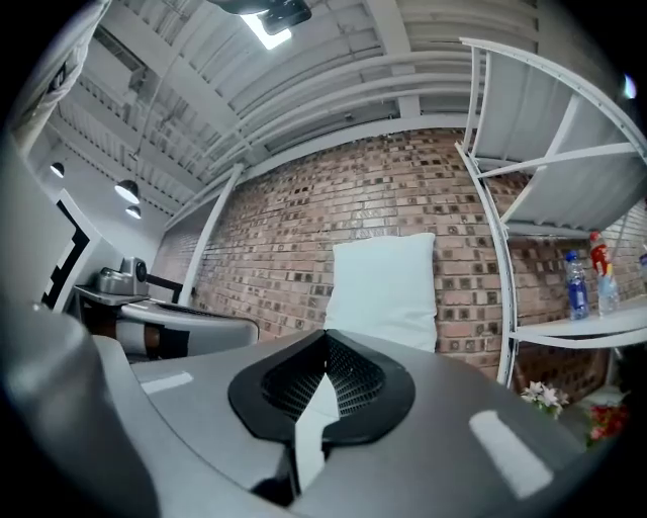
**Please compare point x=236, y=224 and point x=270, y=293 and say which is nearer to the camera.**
point x=270, y=293

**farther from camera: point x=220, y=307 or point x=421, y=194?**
point x=220, y=307

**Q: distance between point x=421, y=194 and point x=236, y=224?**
61.6 inches

